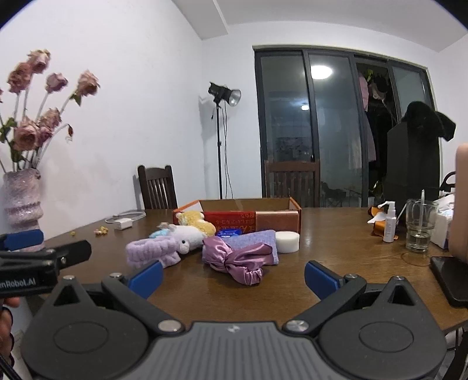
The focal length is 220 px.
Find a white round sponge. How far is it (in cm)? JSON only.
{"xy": [287, 241], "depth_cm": 42.5}
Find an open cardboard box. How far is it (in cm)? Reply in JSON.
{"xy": [249, 205], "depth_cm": 74.2}
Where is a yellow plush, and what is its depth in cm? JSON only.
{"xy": [196, 222], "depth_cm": 47.2}
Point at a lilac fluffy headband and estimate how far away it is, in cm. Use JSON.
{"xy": [152, 251], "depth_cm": 35.2}
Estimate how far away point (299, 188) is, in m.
1.62
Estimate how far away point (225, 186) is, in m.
2.23
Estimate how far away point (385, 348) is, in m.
0.04
